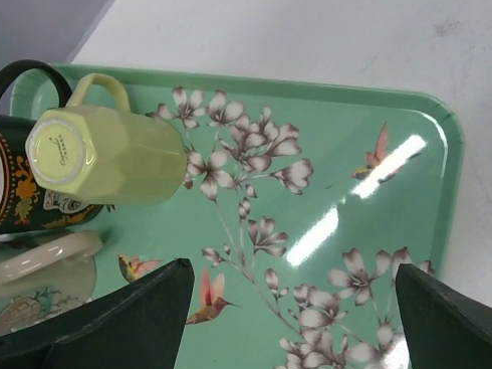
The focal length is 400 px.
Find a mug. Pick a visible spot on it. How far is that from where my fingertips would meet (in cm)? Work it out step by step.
Where the fingertips would meet: at (291, 271), depth ≈ 14.9 cm
Mug: at (98, 155), depth ≈ 28.3 cm
Ahead = object depth - fingertip depth = 28.3 - 14.9 = 13.4 cm
Right of the fingertips ≈ -14.4 cm
Down from the fingertips ≈ -6.8 cm
Straight-line distance = sqrt(ahead^2 + right^2 + down^2) = sqrt(13.4^2 + (-14.4)^2 + (-6.8)^2) = 20.8 cm
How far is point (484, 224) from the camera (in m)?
0.327
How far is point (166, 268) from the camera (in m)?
0.133
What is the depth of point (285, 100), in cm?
35.2
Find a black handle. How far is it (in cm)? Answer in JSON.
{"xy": [7, 75], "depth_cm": 32.5}
